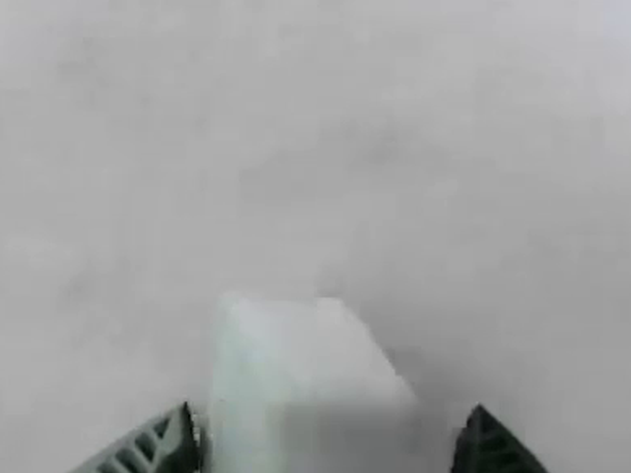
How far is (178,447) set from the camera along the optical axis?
112mm

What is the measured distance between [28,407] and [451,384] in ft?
0.223

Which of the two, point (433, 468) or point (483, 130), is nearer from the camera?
point (483, 130)

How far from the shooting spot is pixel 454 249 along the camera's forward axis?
0.361 feet

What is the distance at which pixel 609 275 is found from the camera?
11.5cm

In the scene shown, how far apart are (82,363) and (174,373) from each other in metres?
0.015

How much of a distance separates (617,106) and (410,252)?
3.3cm

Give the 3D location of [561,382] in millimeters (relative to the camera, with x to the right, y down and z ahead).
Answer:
(39, 24, 124)

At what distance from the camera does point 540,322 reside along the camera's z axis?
0.118m

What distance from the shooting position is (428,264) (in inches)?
4.35

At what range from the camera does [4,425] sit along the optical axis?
4.47 inches

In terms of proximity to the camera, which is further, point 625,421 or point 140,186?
point 625,421

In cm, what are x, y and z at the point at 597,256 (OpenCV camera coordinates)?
(4.0, 0.3, 11.4)

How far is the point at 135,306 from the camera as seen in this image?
107 millimetres

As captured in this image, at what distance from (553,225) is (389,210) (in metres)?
0.024

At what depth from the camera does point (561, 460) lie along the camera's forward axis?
0.132 m

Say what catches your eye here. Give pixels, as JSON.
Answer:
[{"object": "white block", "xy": [298, 460]}]
